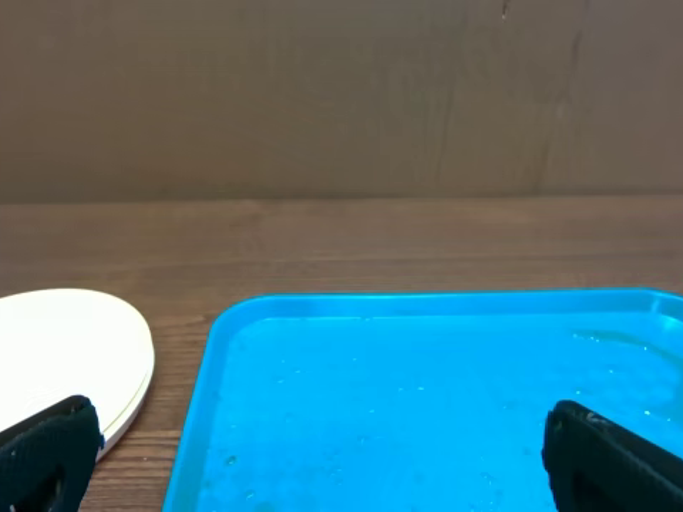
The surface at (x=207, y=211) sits 570 millimetres from the camera.
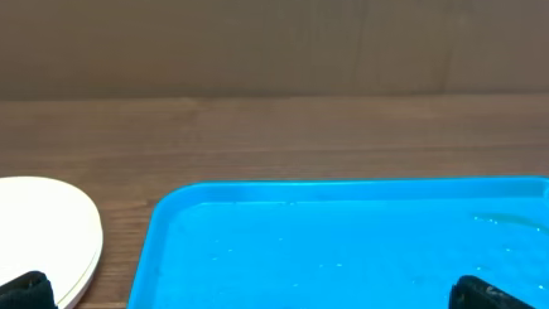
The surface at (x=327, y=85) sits 624 millimetres from the camera.
